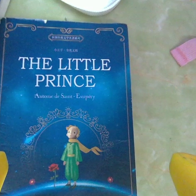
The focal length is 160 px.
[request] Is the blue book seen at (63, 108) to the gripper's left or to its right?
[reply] Left for the blue book seen at (63, 108).
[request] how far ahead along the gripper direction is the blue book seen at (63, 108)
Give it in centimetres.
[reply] Roughly 8 cm.
